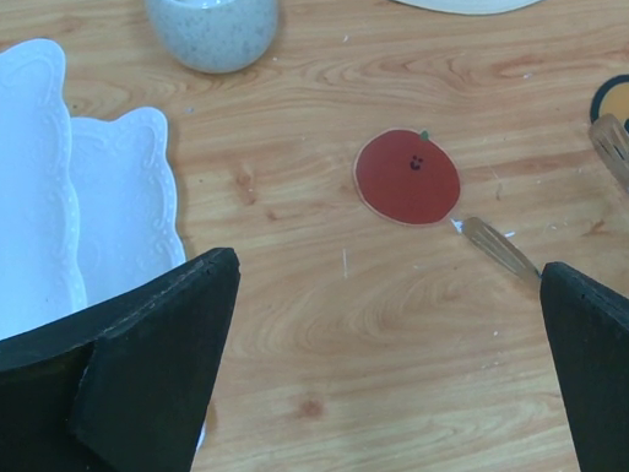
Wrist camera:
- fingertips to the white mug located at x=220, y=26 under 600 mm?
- Yep
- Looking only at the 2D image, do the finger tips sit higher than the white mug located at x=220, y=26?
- Nope
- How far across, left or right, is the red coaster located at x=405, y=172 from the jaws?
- Right by 8 mm
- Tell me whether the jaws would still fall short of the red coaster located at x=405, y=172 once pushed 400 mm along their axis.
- Nope
